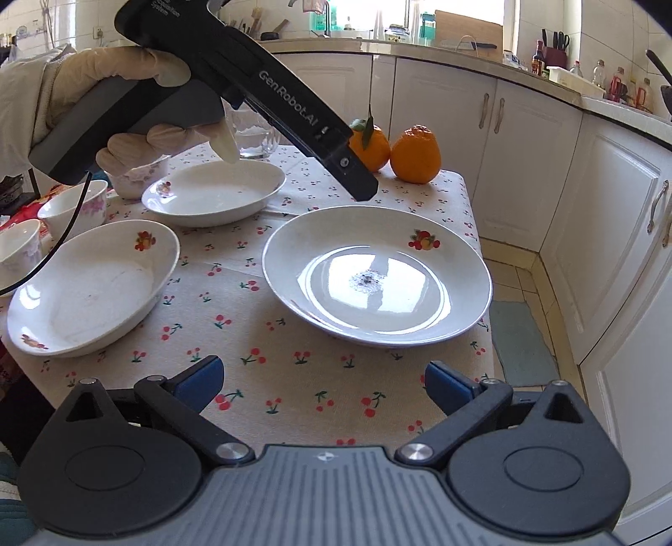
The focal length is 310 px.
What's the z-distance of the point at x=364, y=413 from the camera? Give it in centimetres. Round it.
17 centimetres
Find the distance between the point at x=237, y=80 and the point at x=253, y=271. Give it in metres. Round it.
0.18 metres
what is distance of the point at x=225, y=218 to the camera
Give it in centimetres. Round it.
30 centimetres
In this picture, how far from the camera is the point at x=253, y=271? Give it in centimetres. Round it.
27 centimetres
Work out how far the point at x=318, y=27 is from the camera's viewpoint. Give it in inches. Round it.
47 inches
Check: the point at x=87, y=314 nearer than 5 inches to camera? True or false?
false
